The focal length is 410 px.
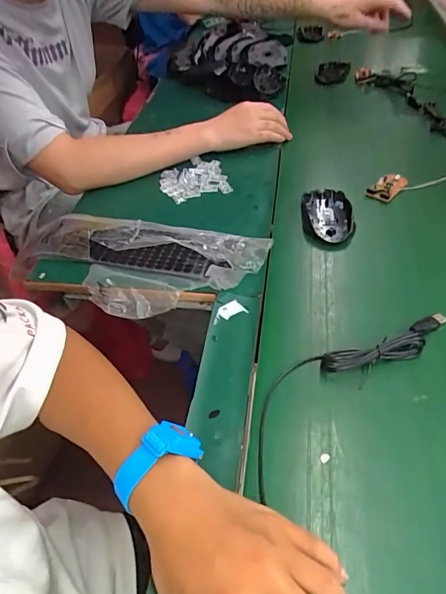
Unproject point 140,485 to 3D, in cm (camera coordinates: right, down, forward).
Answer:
(-5.7, 13.0, 28.4)

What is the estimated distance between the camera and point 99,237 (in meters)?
0.540

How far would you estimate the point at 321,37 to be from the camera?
111.7 cm

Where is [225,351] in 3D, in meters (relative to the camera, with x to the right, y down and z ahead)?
(0.003, 0.056, 0.419)

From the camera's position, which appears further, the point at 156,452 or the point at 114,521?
the point at 114,521

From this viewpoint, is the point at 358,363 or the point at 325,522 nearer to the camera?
the point at 325,522

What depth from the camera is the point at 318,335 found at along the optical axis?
1.404 feet

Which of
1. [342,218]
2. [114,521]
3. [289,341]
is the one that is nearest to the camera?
[289,341]

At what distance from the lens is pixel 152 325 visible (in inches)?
22.80

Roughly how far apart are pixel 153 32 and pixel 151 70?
22.2cm

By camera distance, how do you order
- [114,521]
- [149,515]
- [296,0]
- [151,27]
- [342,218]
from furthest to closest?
[151,27]
[296,0]
[342,218]
[114,521]
[149,515]

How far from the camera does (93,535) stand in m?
0.458

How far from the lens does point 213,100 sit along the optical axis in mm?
924

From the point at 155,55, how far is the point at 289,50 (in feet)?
2.481

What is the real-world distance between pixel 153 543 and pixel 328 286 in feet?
1.060

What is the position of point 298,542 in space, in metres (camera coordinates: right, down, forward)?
(0.049, 0.159, 0.266)

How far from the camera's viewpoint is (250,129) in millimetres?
666

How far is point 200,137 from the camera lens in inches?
27.13

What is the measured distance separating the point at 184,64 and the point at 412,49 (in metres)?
0.669

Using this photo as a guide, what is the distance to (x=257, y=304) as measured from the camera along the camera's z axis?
0.461 meters

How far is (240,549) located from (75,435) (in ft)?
0.612

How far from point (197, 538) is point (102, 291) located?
31.3cm
